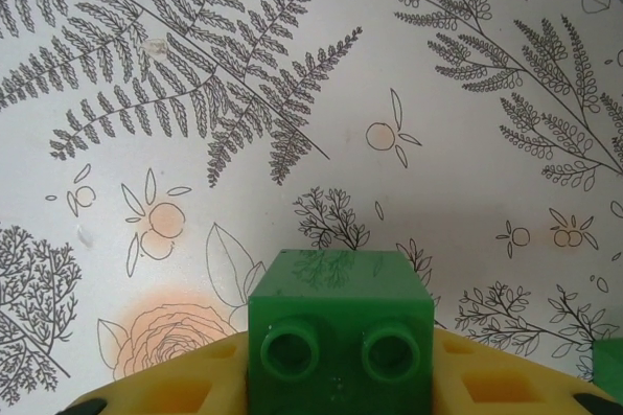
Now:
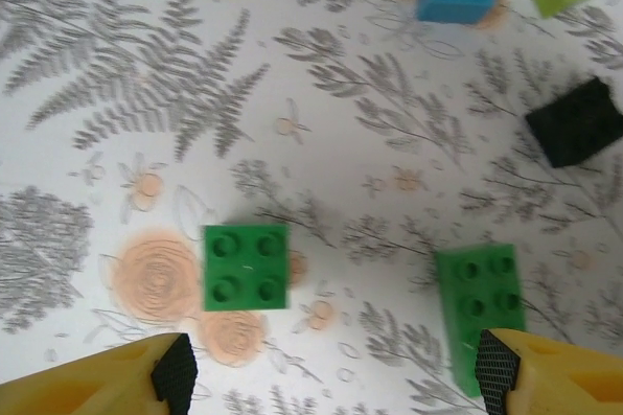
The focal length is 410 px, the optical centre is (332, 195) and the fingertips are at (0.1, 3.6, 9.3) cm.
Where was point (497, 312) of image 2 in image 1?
out of view
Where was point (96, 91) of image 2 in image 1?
[81, 65]
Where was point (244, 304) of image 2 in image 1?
out of view
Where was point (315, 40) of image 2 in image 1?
out of view
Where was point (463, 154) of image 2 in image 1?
out of view
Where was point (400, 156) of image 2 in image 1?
[563, 193]
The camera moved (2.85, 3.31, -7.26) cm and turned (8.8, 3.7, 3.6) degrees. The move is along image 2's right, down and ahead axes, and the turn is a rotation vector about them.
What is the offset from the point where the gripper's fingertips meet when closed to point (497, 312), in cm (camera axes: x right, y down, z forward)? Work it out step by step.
Same point in image 1: out of view, so can't triangulate
Estimated depth ≈ 17.6 cm
Right of the camera = (x − centre x) × depth ÷ focal length = (497 − 332) × 17.6 ÷ 410 = 7.1 cm
Down from the camera = (y − centre y) × depth ÷ focal length = (312 − 195) × 17.6 ÷ 410 = 5.0 cm
From the fingertips = (right, down, depth) − fingertips = (7.1, 5.0, 17.6) − (0.1, 3.6, 9.3) = (7.0, 1.4, 8.3) cm
Would the fingertips close on that exact spot? no
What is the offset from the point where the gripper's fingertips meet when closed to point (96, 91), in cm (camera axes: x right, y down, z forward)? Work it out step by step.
Same point in image 1: (81, 65)
Lens distortion: small
With the camera's turn undone = (81, 65) rotated by (-8.8, -3.7, -3.6) degrees = (47, 144)
Shift in y = 144 − 91 = 53 px
Pixels from centre = 144 − 195 = -51 px
Depth = (focal length × move down − pixels from centre × move ahead) ÷ shift = (410 × 3.31 − (-51) × (-7.26)) ÷ 53 = (1357.1 − 370.26) ÷ 53 = 986.84 ÷ 53 = 18.6 cm
Right of the camera = (x − centre x) × depth ÷ focal length = (96 − 332) × 18.6 ÷ 410 = -10.7 cm
Down from the camera = (y − centre y) × depth ÷ focal length = (91 − 195) × 18.6 ÷ 410 = -4.7 cm
From the fingertips = (right, down, depth) − fingertips = (-10.7, -4.7, 18.6) − (0.1, 3.6, 9.3) = (-10.8, -8.3, 9.3) cm
Would the fingertips close on that exact spot? no
